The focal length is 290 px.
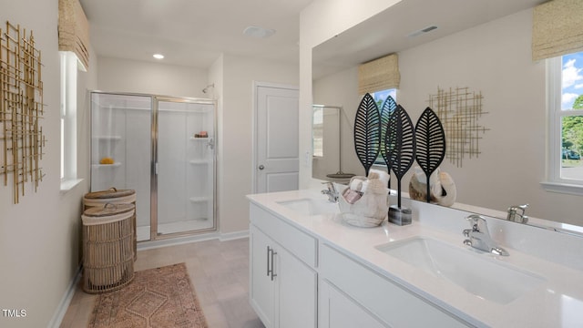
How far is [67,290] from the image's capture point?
7.59 ft

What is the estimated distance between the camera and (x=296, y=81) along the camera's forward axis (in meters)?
4.20

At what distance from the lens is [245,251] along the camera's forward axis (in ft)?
11.4

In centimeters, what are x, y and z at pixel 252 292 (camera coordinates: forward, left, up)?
(204, 27, -90)

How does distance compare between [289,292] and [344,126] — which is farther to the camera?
[344,126]

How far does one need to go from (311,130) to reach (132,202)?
6.77ft

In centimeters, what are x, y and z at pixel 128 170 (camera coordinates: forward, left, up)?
(367, 203, -9)

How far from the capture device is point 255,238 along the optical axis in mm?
1998

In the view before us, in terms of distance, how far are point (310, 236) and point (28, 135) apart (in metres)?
1.50

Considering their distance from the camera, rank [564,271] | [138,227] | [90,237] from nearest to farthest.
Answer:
[564,271] < [90,237] < [138,227]

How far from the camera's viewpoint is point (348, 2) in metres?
2.00

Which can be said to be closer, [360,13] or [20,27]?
[20,27]

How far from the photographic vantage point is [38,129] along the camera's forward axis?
5.43ft

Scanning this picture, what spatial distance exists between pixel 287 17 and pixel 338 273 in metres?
2.37

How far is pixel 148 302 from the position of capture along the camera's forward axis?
2.32m

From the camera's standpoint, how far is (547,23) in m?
1.01

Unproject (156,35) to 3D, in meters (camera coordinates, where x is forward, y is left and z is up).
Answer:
(3.20, 1.48, 1.40)

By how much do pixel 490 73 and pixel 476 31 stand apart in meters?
0.19

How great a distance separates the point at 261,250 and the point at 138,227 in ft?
8.38

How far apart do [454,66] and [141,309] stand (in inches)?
101

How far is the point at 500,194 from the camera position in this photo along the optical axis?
1.18 metres

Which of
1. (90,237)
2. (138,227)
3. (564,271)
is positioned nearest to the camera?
(564,271)
